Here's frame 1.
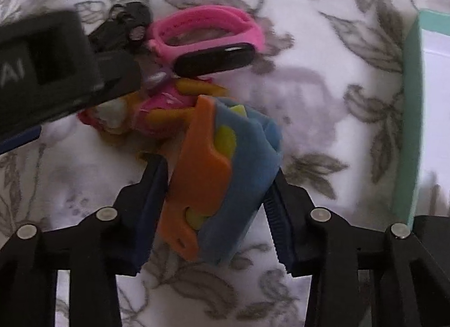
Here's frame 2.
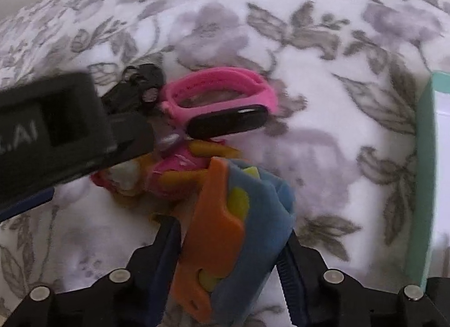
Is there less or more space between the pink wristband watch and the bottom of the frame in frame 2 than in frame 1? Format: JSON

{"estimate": "less"}

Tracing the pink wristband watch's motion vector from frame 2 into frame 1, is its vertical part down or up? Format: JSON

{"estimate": "up"}

